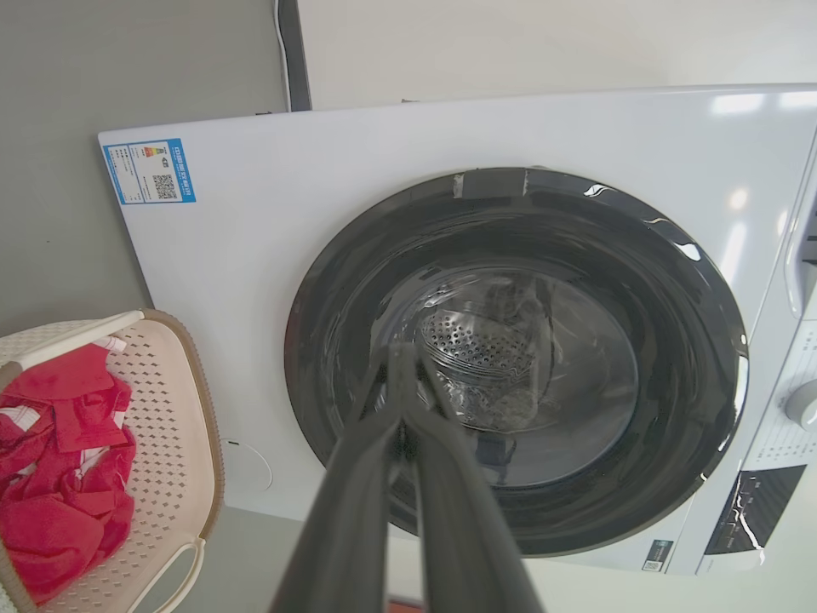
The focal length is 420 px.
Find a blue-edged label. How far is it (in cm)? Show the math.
Pixel: (148, 164)
Opposite edges: (146, 141), (152, 203)
Apparent size = √((152 − 146)² + (203 − 141)²) = 62 px
Actual size ≈ 7.2 cm
Depth = focal length × actual size / apparent size = 420 × 7.2 / 62 = 48.8 cm
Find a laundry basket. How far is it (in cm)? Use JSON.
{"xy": [163, 418], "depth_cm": 52.0}
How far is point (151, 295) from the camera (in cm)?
57.5
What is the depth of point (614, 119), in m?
0.37
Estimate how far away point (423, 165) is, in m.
0.41
